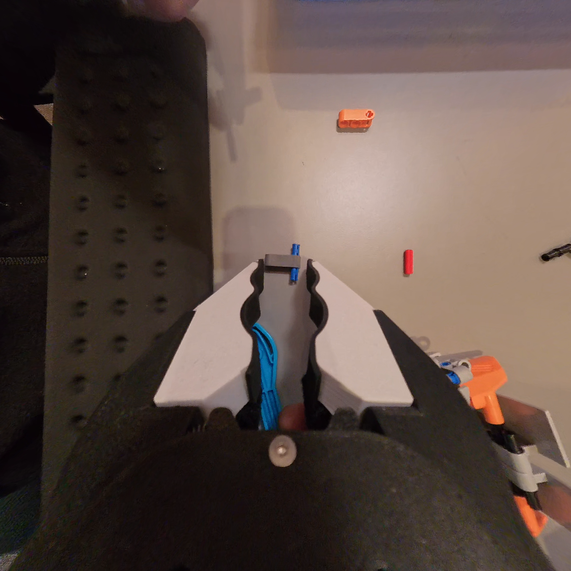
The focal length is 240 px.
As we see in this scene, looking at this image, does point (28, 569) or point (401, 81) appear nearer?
point (28, 569)

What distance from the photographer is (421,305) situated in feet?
0.512

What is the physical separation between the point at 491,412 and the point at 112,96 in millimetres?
286

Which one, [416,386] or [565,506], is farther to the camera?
[565,506]

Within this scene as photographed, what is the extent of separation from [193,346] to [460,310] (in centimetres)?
16.3

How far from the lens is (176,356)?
0.074 meters

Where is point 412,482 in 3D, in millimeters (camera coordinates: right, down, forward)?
(24, 37, 45)

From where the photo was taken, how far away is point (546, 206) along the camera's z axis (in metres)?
0.159

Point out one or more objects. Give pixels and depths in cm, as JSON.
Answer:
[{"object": "table", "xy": [401, 200], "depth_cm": 16.3}, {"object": "small blue pin", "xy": [295, 248], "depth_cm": 15.7}, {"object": "red pin", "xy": [408, 262], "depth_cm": 15.4}, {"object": "black pin", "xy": [556, 253], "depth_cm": 15.0}, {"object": "orange connector", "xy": [355, 118], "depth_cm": 16.1}]

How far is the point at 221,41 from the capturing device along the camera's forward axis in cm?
17.8

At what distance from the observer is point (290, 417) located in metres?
0.148

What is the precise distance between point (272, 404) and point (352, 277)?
95 mm

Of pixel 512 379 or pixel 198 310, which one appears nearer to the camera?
pixel 198 310

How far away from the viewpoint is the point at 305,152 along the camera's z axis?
0.169m

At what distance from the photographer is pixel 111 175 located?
150 mm

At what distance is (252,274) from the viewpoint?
0.115 m

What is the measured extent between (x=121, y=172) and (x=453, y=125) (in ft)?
0.733

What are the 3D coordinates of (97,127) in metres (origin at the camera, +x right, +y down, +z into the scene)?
(-0.120, -0.101, 0.153)
